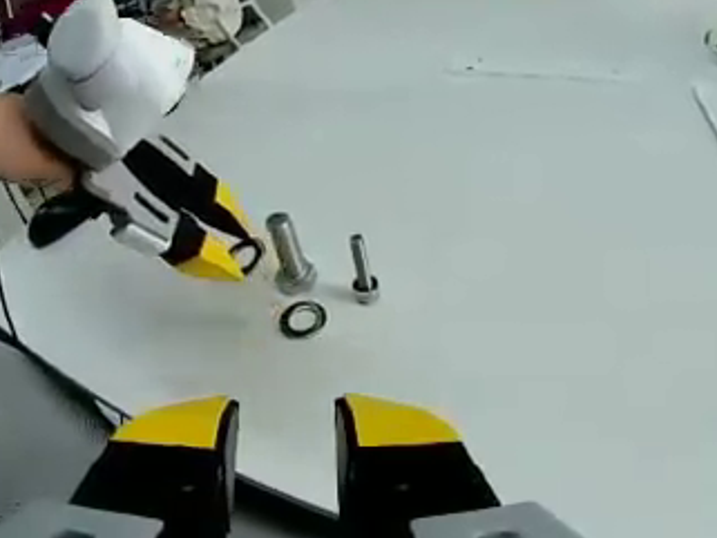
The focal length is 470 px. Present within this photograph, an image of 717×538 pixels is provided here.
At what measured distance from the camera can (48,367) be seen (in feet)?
1.173

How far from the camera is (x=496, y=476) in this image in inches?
9.79

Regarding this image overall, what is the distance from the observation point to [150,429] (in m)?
0.090

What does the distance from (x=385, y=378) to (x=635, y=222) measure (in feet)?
0.836

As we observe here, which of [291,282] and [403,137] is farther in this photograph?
[403,137]

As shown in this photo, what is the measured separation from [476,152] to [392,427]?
420mm

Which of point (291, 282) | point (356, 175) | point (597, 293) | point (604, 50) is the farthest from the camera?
point (604, 50)

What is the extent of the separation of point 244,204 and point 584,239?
0.331 meters

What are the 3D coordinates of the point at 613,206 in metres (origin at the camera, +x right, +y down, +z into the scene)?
(0.234, -0.046, 0.385)

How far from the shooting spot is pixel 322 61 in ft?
2.429

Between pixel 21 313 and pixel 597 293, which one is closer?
pixel 597 293

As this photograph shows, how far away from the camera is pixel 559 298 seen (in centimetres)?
33.0

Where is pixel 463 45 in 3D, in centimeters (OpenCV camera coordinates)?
(18.2, -35.0, 69.3)

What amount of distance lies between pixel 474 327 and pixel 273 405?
14.7cm

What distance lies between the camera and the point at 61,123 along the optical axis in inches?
7.50

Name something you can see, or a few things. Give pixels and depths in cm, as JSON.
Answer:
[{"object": "bolt", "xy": [362, 266], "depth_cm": 33.9}, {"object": "stud", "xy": [289, 253], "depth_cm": 35.2}]

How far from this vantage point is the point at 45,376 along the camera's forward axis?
350 mm

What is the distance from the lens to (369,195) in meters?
0.456
